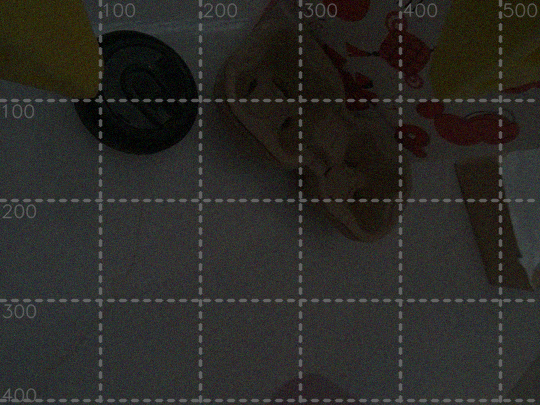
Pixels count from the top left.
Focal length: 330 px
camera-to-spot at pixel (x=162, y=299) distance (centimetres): 27.2
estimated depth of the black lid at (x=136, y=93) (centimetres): 23.4
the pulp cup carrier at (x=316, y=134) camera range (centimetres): 28.2
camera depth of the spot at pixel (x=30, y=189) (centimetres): 22.9
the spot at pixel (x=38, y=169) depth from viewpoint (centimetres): 23.1
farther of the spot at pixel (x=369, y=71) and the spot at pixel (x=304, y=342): spot at pixel (x=304, y=342)
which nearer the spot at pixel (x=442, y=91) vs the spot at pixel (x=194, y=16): spot at pixel (x=442, y=91)
